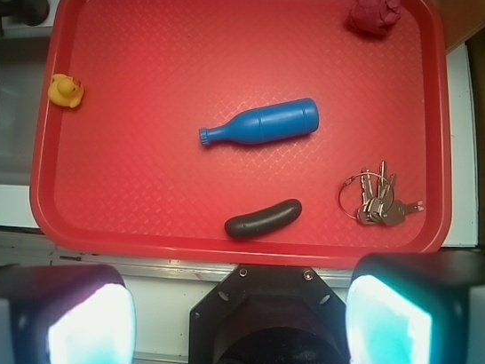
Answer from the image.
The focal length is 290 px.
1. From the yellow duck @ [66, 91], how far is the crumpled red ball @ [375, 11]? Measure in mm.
317mm
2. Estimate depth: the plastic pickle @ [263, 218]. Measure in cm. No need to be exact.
27cm
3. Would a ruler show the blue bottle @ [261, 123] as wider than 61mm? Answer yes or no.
no
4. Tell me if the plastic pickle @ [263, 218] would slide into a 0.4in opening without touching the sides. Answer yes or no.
no
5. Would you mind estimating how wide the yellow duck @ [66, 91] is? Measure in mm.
34mm
